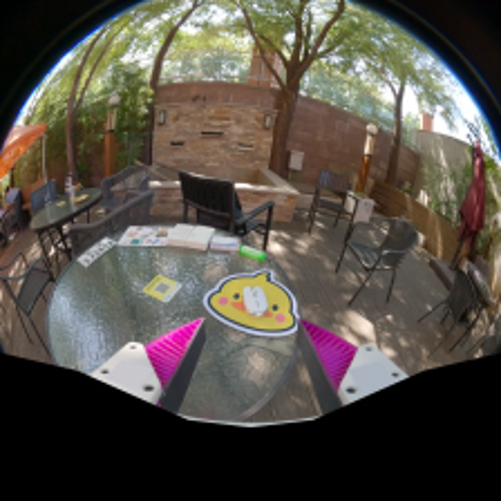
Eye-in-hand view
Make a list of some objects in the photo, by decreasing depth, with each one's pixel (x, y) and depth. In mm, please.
- lamp post: [363, 171]; 3396 mm
- black metal chair: [336, 182]; 2548 mm
- black metal chair: [108, 202]; 1793 mm
- black metal chair: [401, 235]; 1388 mm
- black metal chair: [215, 202]; 1170 mm
- black metal chair: [135, 211]; 914 mm
- open book: [184, 235]; 683 mm
- yellow duck placemat: [251, 303]; 464 mm

